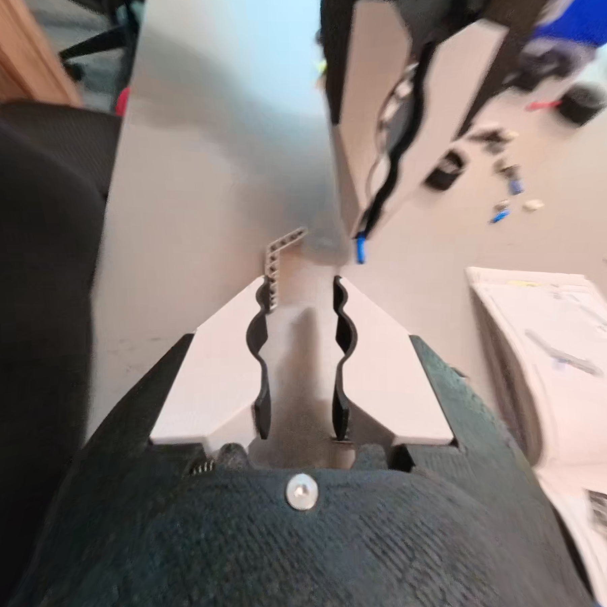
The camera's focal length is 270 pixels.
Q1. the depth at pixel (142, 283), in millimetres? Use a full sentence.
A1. The distance between the lens and pixel (142, 283) is 168 mm.

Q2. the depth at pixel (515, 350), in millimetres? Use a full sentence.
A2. The distance between the lens and pixel (515, 350) is 169 mm.

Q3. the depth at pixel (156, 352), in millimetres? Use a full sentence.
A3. The distance between the lens and pixel (156, 352) is 154 mm.

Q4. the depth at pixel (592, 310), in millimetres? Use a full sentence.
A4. The distance between the lens and pixel (592, 310) is 202 mm.

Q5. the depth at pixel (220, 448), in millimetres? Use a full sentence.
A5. The distance between the lens and pixel (220, 448) is 64 mm.

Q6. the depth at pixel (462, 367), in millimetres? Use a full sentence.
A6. The distance between the lens and pixel (462, 367) is 181 mm.

